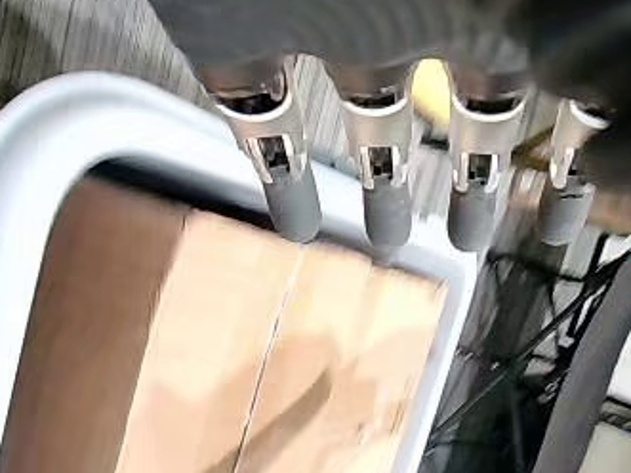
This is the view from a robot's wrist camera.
pixel column 185, row 10 camera range: 0.091 metres
measured depth of pixel column 138, row 243: 0.271 metres
which nearer pixel column 384, row 69 vs pixel column 157, row 454: Pixel column 384, row 69
real distance pixel column 168, row 235 to pixel column 138, row 243: 0.014 metres
farther from lens, pixel column 204, row 422 or pixel column 39, row 145: Pixel column 204, row 422
depth of pixel column 168, row 235: 0.267 metres
